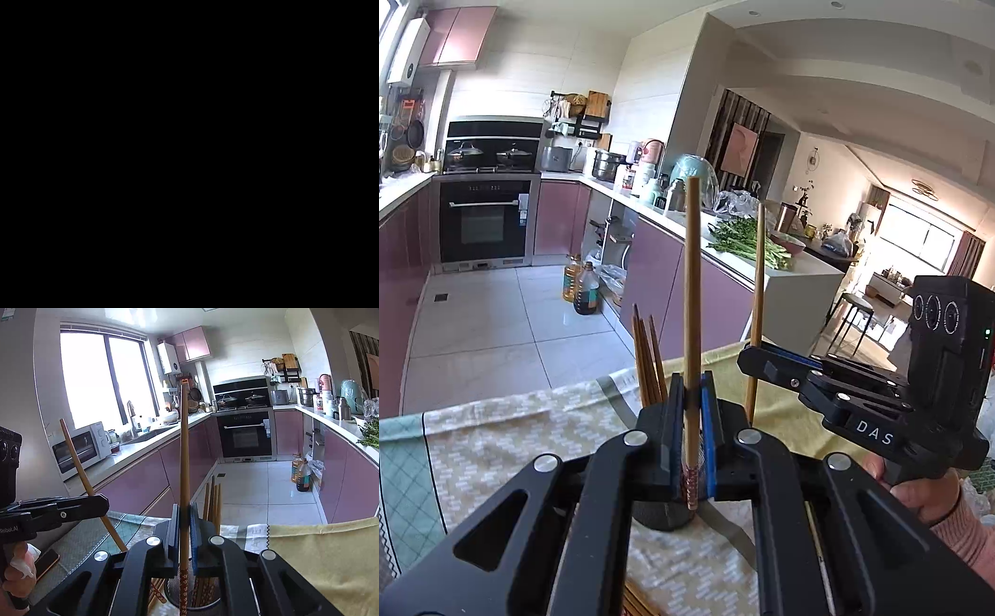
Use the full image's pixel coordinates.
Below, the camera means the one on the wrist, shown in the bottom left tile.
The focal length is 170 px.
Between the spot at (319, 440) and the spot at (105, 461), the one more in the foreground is the spot at (105, 461).
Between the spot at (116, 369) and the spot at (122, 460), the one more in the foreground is the spot at (122, 460).
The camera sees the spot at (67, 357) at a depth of 105 cm.
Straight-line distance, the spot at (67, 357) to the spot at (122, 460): 129 cm.
